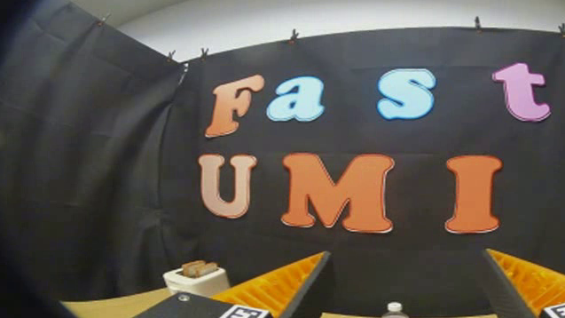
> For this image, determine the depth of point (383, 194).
Close to 79.4 cm.
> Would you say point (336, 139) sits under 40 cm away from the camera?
no
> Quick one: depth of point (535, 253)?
Around 55.2 cm.
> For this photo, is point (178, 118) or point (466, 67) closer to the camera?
Looks like point (466, 67).
